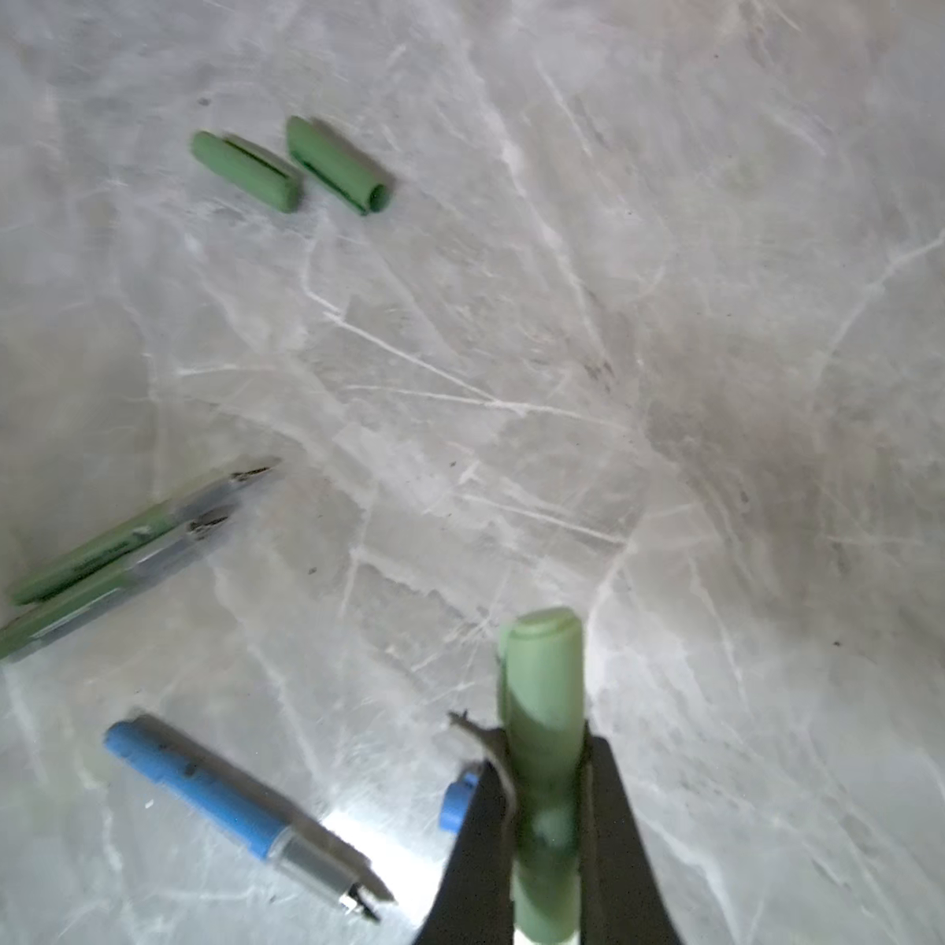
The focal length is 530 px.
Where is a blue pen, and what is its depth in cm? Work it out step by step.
Pixel: (156, 756)
Opposite edges: (109, 728), (365, 902)
Span in the image = √((365 - 109)² + (902 - 728)²) = 310 px
True span ≈ 11.5 cm
Depth = focal length × true span / span in the image = 530 × 11.5 / 310 = 19.7 cm
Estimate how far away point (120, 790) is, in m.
0.21
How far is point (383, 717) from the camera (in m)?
0.20
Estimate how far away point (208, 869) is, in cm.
19.6
